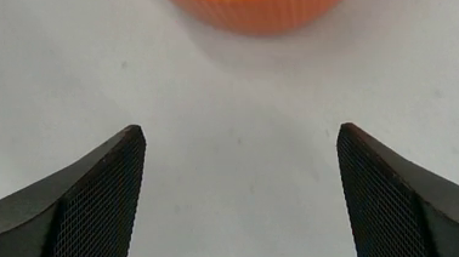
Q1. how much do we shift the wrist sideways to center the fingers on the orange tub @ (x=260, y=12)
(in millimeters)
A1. right by 9 millimetres

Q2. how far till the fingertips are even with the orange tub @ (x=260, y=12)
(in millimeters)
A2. 95 millimetres

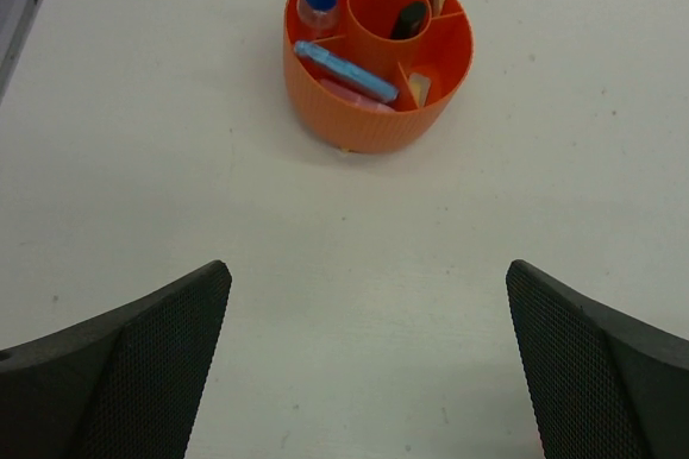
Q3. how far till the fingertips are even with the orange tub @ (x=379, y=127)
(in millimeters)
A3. 204 millimetres

